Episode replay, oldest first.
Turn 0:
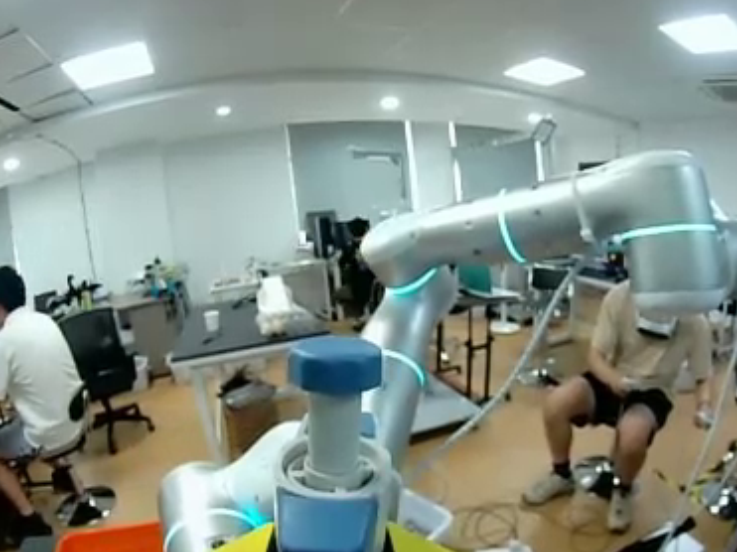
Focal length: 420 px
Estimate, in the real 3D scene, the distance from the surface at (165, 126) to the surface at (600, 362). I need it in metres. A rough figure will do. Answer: about 4.4 m
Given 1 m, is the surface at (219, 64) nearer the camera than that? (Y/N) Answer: N
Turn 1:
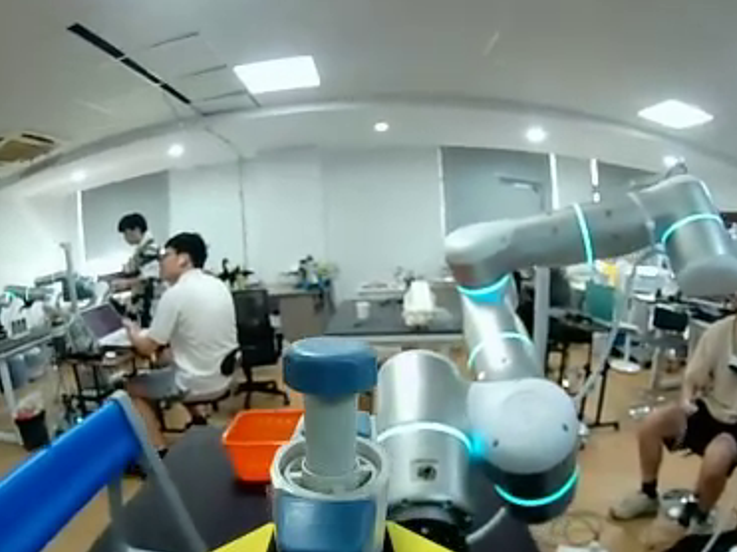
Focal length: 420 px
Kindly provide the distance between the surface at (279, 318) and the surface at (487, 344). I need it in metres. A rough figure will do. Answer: about 3.8 m
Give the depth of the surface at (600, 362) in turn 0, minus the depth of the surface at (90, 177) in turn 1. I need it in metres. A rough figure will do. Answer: -3.1 m
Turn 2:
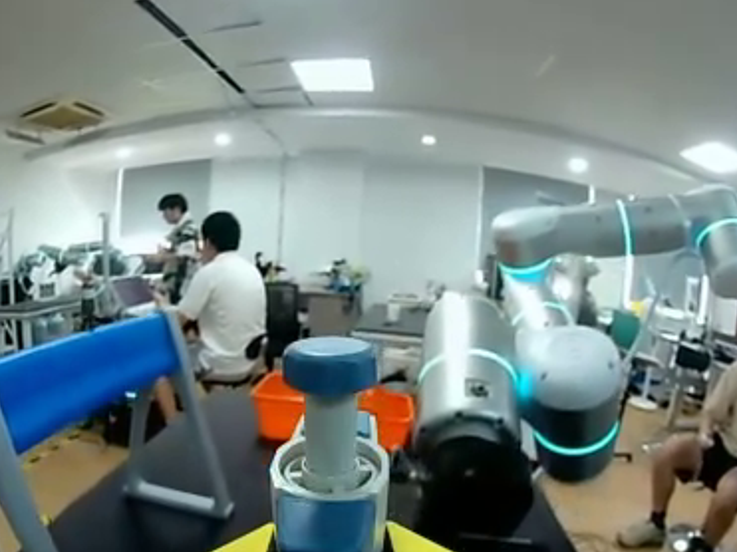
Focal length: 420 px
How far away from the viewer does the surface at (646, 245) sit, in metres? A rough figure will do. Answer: about 0.6 m
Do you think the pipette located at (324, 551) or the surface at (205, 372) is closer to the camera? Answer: the pipette located at (324, 551)
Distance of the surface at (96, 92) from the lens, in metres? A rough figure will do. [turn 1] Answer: about 2.6 m
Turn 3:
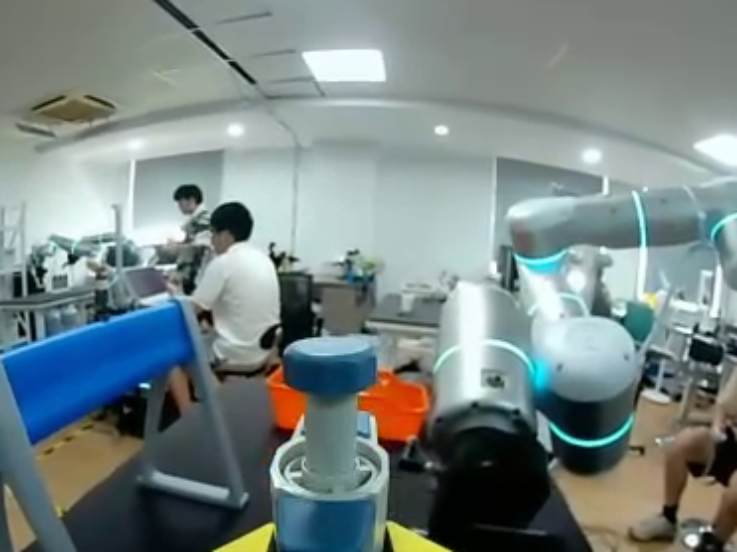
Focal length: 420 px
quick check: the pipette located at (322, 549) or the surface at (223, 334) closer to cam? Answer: the pipette located at (322, 549)
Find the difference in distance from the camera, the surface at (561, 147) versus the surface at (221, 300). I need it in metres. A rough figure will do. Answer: about 2.3 m
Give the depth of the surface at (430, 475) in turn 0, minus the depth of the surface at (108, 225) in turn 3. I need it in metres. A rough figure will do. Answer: -3.7 m
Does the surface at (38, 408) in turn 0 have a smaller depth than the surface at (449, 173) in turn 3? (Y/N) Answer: Y
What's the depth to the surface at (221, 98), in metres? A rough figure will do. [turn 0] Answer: about 3.5 m
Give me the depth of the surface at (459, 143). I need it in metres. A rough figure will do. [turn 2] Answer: about 4.6 m
